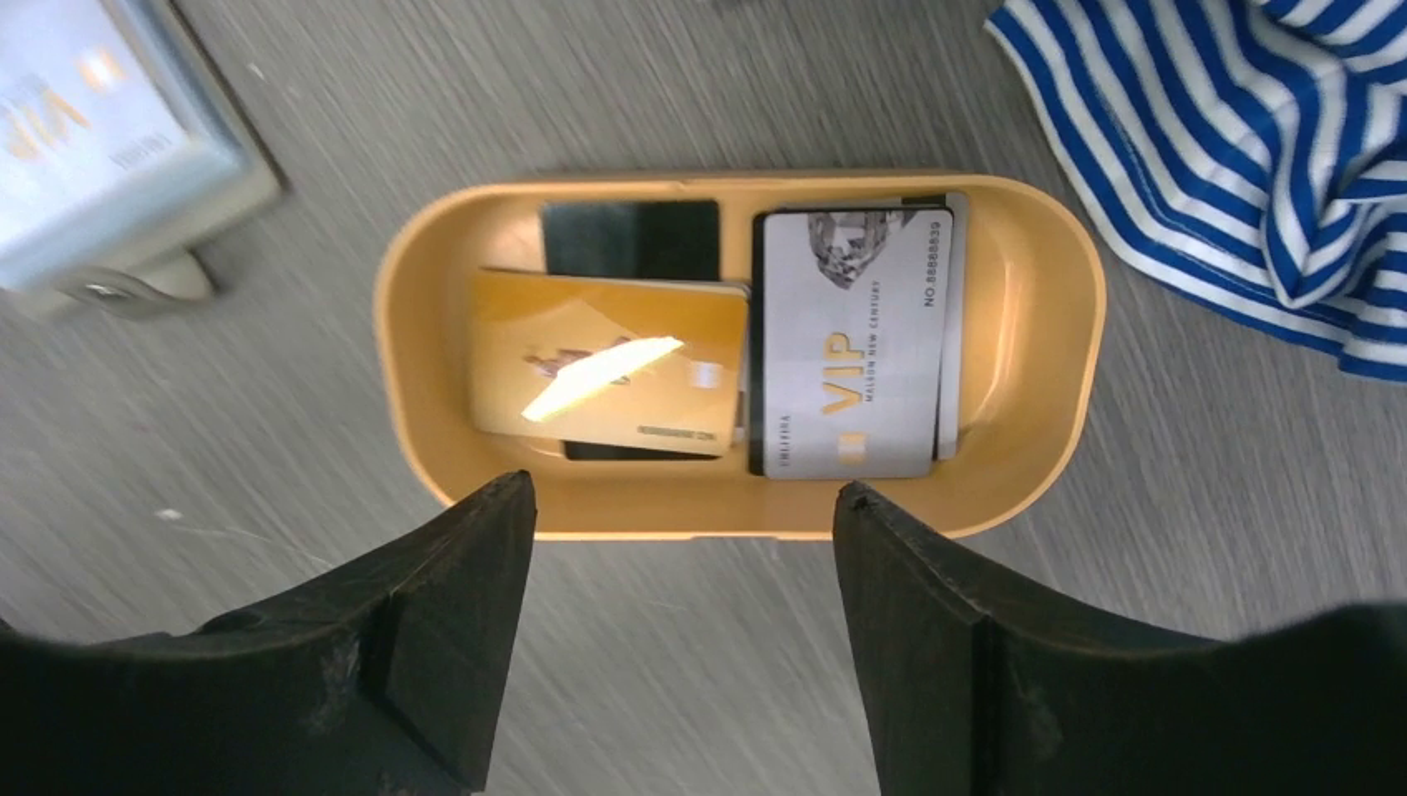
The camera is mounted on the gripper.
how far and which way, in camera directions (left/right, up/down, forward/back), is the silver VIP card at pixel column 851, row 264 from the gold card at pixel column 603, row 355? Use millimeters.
right 75; up 26; back 13
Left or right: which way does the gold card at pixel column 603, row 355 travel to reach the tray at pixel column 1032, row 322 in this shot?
right
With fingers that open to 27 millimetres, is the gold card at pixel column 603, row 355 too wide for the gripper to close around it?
Yes.
